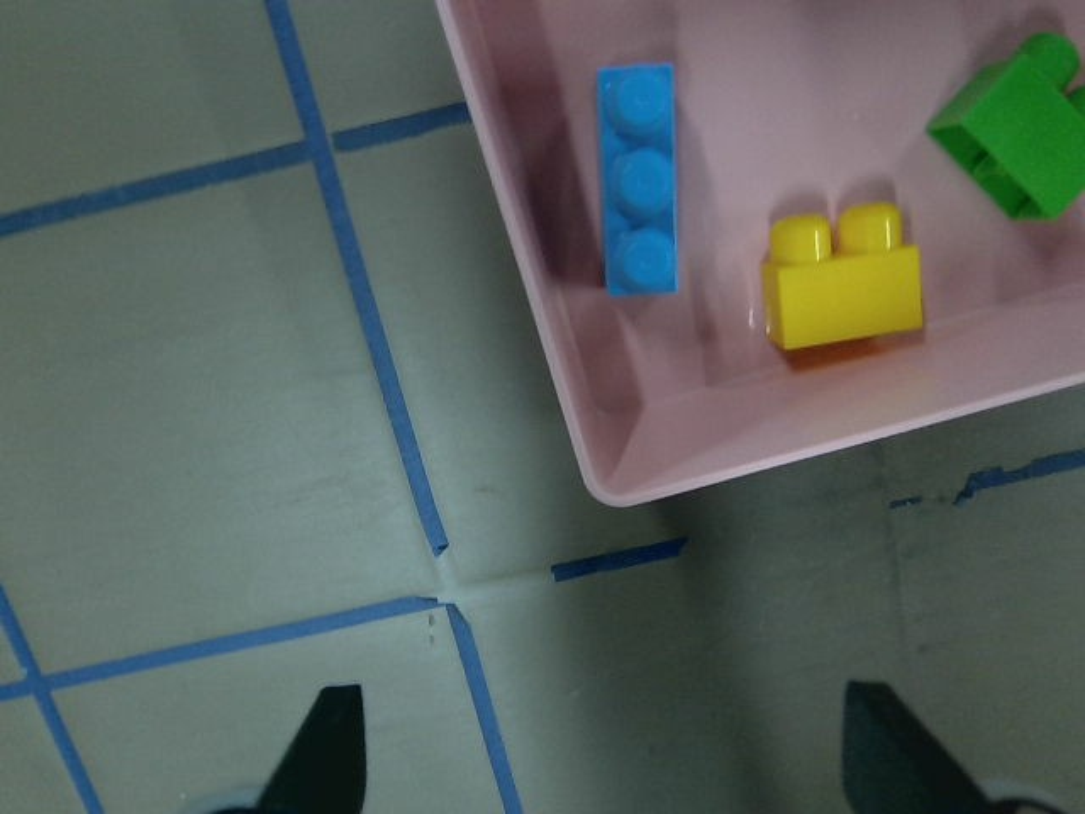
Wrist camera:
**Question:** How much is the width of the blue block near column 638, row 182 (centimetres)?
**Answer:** 3.0 cm

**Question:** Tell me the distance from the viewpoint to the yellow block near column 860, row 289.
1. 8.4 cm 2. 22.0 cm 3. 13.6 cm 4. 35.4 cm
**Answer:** 4.

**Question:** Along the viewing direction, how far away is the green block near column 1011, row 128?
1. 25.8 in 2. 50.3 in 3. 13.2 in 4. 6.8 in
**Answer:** 3.

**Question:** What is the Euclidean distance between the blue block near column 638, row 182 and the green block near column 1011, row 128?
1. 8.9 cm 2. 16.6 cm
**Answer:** 2.

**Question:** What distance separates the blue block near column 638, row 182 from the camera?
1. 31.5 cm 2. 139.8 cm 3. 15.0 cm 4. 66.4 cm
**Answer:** 1.

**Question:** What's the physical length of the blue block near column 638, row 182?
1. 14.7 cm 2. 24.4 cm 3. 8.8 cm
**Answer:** 3.

